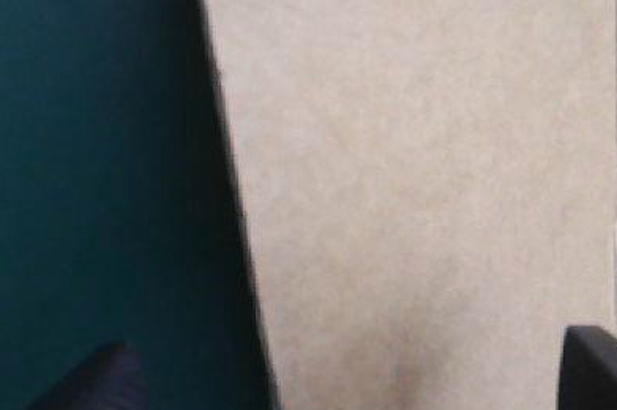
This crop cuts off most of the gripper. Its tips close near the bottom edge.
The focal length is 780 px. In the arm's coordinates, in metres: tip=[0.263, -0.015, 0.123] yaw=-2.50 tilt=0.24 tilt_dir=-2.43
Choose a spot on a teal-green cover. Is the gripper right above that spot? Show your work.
Teal-green cover: at (40, 197)
Going straight down, the gripper lands at: (344, 369)
Error right in the picture ≈ -0.048 m
Error up in the picture ≈ 0.019 m
Picture right, in the arm's axes = (cos(yaw), sin(yaw)) = (cos(-2.50), sin(-2.50)) = (-0.801, -0.598)
Picture up, in the arm's axes = (-sin(yaw), cos(yaw)) = (0.598, -0.801)
Move = error right * picture right + error up * picture up = -0.048 * (-0.801, -0.598) + 0.019 * (0.598, -0.801) = (0.050, 0.013) m
New position = tip + move = (0.263, -0.015) + (0.050, 0.013) = (0.313, -0.002) m
Distance to move = sqrt(0.050^2 + 0.013^2) = 0.052 m
Lined up (within 0.02 m)? 0.052 >= 0.02, so no
